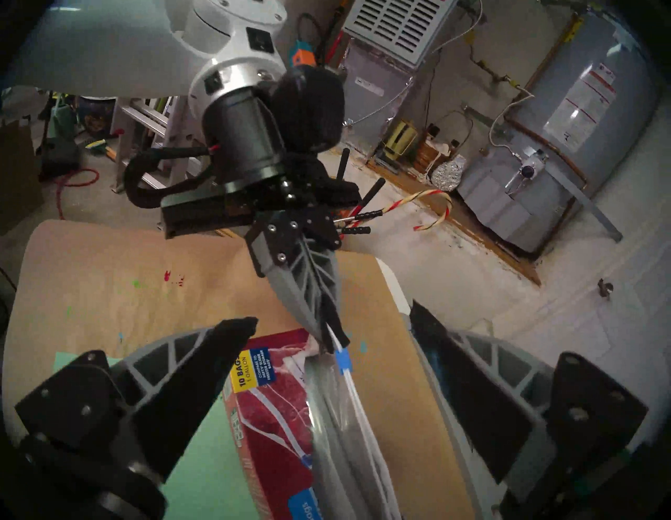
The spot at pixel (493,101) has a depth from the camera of 1424 millimetres.
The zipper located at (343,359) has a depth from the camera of 160 millimetres.
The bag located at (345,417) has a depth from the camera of 149 millimetres.
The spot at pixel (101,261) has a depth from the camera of 229 millimetres.
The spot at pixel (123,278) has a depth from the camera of 231 millimetres.
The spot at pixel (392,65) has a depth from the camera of 1058 millimetres.
